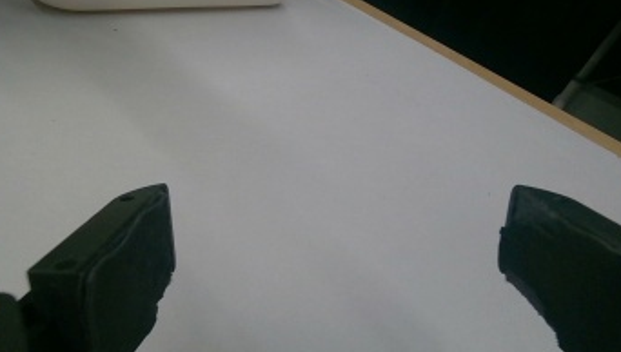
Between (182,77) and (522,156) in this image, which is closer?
(182,77)

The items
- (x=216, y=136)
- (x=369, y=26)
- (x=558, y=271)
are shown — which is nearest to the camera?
(x=558, y=271)

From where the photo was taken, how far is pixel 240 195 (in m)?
0.201

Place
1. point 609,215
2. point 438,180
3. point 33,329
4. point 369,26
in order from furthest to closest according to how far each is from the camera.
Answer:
point 369,26
point 609,215
point 438,180
point 33,329

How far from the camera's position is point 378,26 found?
0.450 meters

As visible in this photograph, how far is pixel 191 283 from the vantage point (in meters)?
0.158

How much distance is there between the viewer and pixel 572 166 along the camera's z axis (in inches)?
12.48

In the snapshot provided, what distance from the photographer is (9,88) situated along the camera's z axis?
216mm

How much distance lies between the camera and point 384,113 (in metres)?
0.303

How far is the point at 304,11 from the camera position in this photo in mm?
426

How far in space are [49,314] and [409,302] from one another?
0.495 feet

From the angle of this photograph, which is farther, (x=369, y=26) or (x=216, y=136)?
(x=369, y=26)

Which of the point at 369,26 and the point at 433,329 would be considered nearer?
the point at 433,329

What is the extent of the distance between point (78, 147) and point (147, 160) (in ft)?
0.112

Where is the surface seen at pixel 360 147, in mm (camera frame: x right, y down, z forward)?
(33, -18, 261)

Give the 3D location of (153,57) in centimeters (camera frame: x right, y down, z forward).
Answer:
(-11.2, -8.5, 27.9)

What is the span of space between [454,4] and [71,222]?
156.8cm

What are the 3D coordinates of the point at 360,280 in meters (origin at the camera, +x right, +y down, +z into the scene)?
(0.023, 0.048, 0.181)

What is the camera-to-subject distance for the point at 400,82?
0.352 meters

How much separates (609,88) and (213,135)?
1.659 m

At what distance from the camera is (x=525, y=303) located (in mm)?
196

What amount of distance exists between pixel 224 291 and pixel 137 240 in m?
0.092

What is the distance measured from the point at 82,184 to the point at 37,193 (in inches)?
0.72
